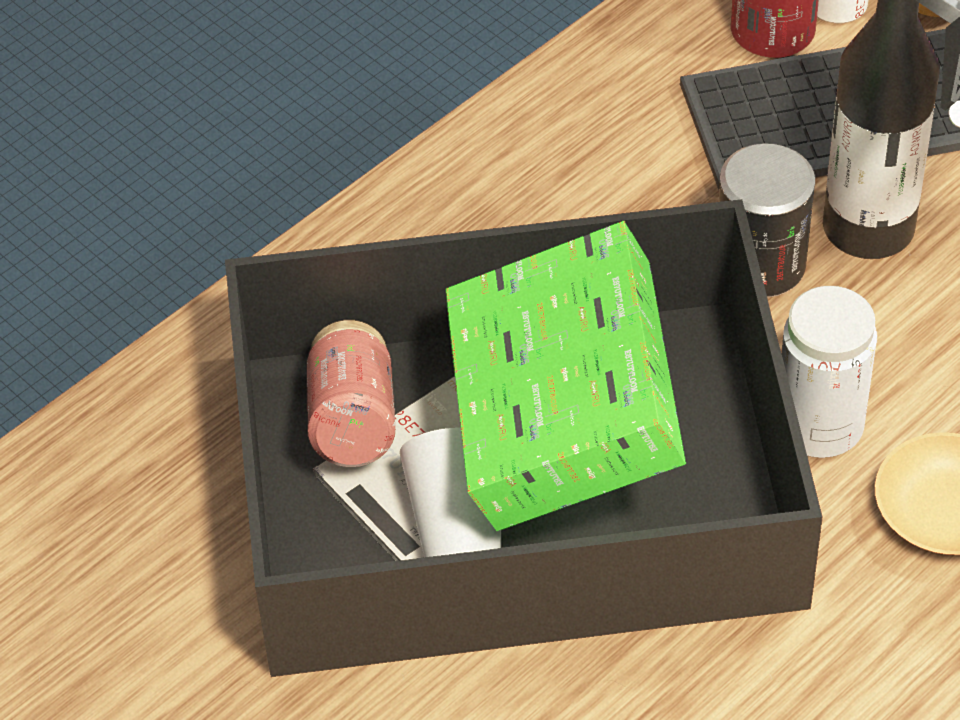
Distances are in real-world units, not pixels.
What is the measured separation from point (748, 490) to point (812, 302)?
0.520 ft

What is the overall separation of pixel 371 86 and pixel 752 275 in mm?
1516

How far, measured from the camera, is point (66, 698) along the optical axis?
1.95 metres

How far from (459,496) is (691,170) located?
1.410 feet

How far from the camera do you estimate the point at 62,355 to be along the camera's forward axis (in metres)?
3.21

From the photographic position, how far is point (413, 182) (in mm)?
2250

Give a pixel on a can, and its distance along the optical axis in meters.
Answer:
(773,209), 2.077 meters

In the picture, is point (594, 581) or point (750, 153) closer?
point (594, 581)

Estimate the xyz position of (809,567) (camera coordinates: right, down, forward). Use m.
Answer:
(0.237, 0.149, 1.935)

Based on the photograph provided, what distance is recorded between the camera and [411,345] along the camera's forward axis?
2.14 meters

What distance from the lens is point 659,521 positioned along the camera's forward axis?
6.655ft

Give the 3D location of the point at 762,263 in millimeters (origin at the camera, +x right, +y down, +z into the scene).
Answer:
(223, -76, 2124)

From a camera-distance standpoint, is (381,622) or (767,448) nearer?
(381,622)

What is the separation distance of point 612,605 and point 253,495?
0.27m

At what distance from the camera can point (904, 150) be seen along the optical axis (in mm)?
2085

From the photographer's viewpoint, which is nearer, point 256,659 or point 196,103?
point 256,659

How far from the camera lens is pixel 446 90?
346.1 cm

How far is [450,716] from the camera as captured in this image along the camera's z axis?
76.10 inches
